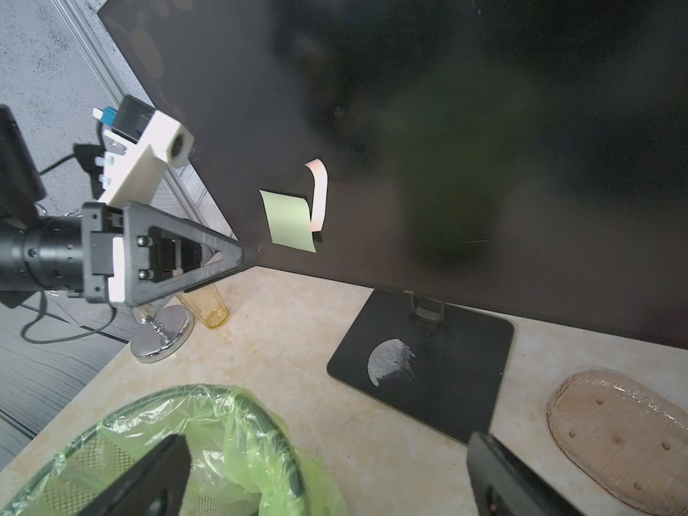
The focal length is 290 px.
The range from the camera to the spot at <228, 317> is 64.4 cm.
The spot at <524, 271> is farther from the camera than the spot at <586, 210> by 5.2 cm.
The range from the camera to the spot at <582, 173> is 19.6 cm.
From the spot at <228, 317> to the spot at <524, 271> it is 58.3 cm.
The spot at <332, 253> appears at a camera distance of 38.0 cm.
Between the spot at <610, 371> and the spot at <414, 217>, the more distant from the lens is the spot at <610, 371>.
